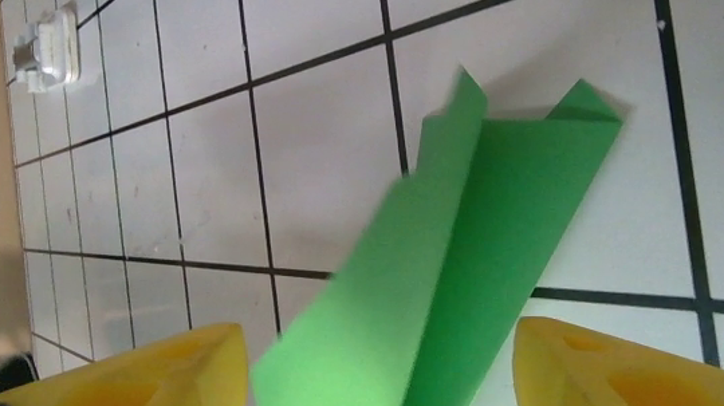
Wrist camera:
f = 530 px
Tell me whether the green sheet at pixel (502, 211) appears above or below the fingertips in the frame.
Above.
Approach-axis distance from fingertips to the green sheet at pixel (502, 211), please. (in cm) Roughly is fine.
9 cm.
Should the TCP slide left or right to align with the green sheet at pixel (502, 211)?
Right!
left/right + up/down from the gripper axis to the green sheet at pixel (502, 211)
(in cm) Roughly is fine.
4 cm right, 3 cm down.
